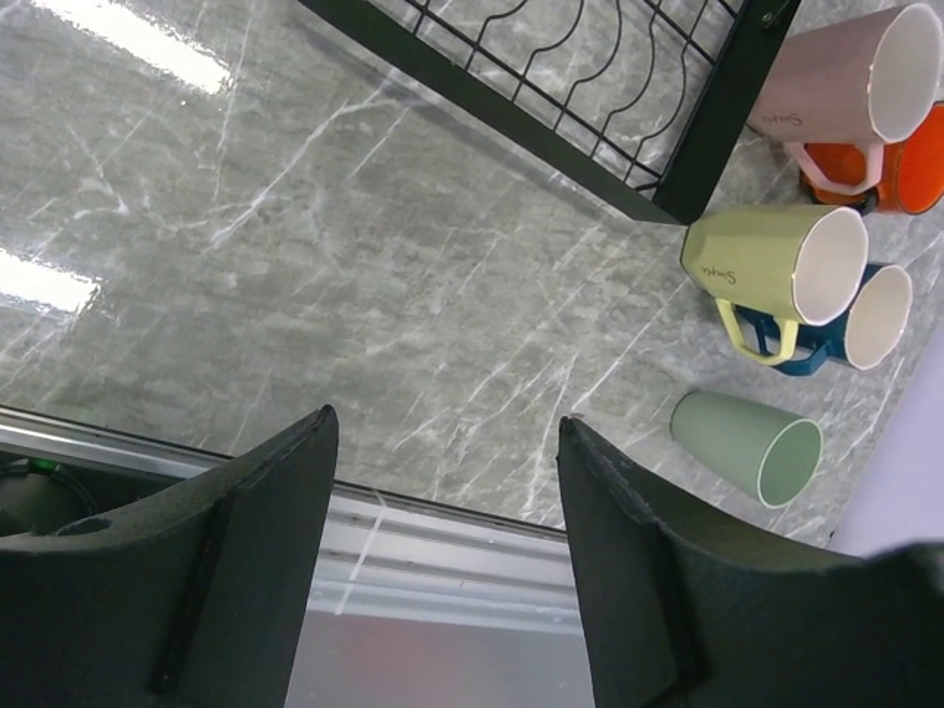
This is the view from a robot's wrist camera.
How far am I from the yellow cup located at x=785, y=261, measured at the fingertips (mm)?
332
how far forward along the tool axis is the green cup located at x=761, y=449 relative to the finger tips
(Unit: mm)
148
Determine the left-right offset of the green cup located at x=761, y=449 from the fingertips. (Unit: mm) Count right as positive.
+228
